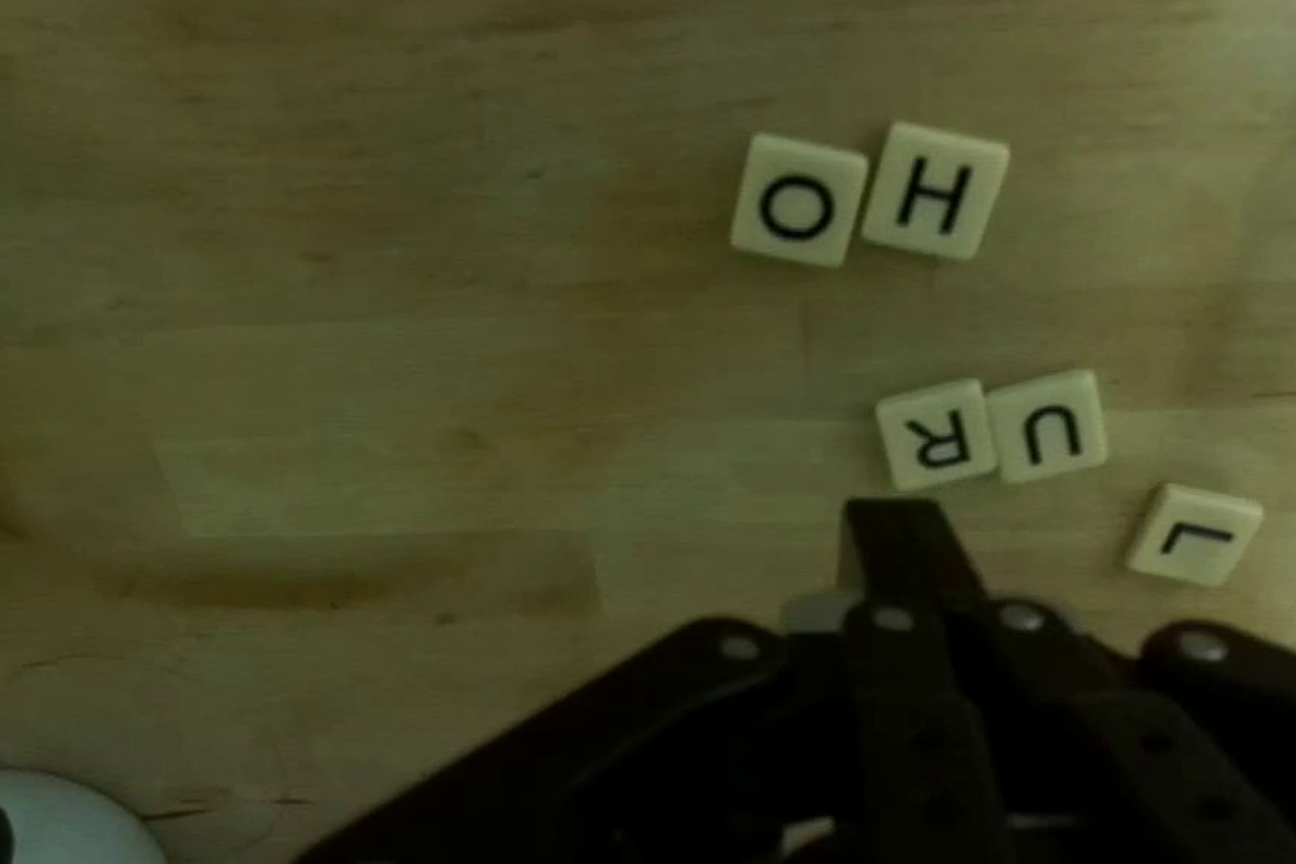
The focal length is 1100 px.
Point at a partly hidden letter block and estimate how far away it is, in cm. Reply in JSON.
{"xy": [1201, 522], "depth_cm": 20.2}
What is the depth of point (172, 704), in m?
0.247
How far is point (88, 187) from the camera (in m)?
0.182
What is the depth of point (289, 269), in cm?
18.8
